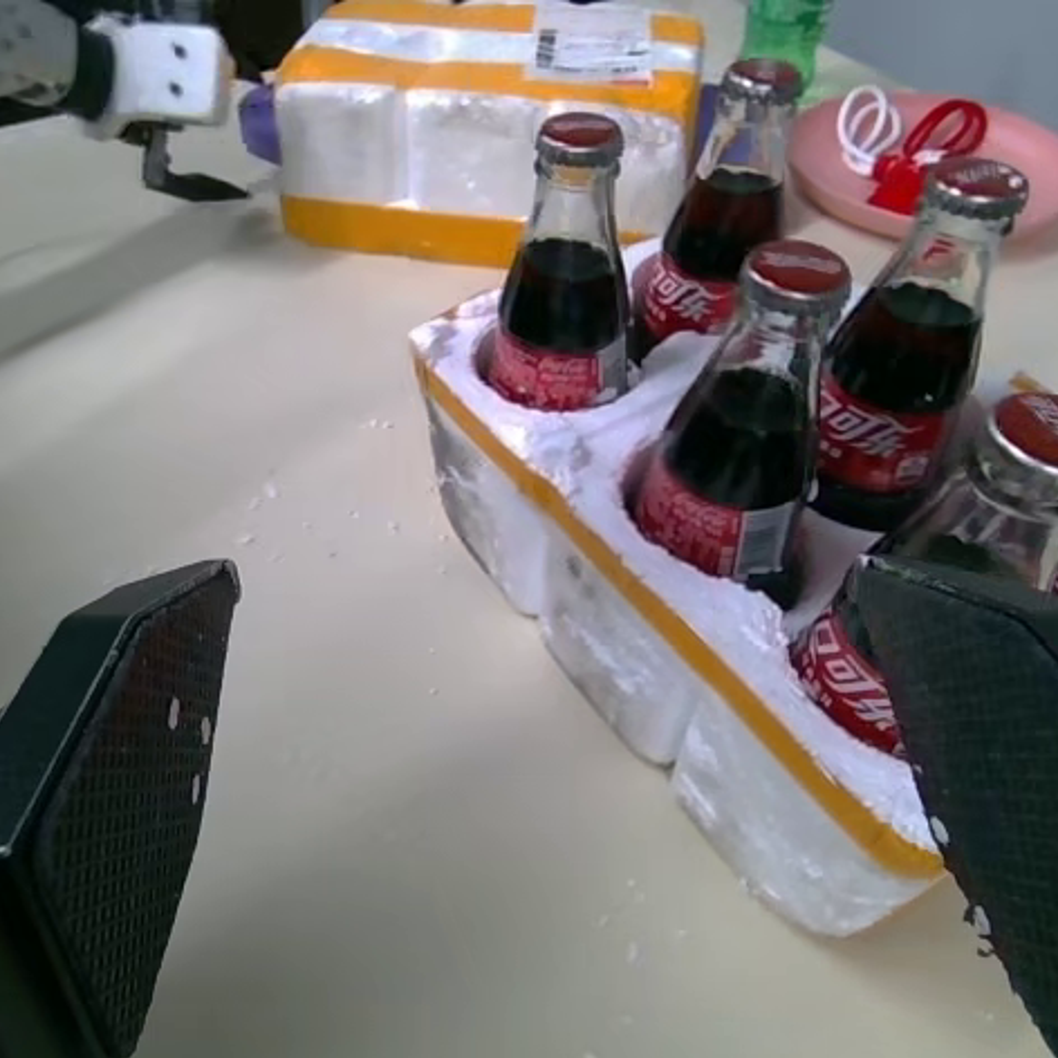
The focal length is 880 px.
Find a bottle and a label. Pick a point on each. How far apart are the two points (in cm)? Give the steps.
Bottle: at (902, 359), depth ≈ 28.0 cm
Label: at (877, 449), depth ≈ 29.8 cm
Gap in the image plane ≈ 2.7 cm
Depth gap = 29.8 − 28.0 = 1.8 cm
Distance = √(gap in the image plane² + depth gap²) = √(2.7² + 1.8²) = 3.2 cm
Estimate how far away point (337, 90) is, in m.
0.491
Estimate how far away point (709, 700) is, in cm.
26.0
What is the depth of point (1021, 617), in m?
0.075
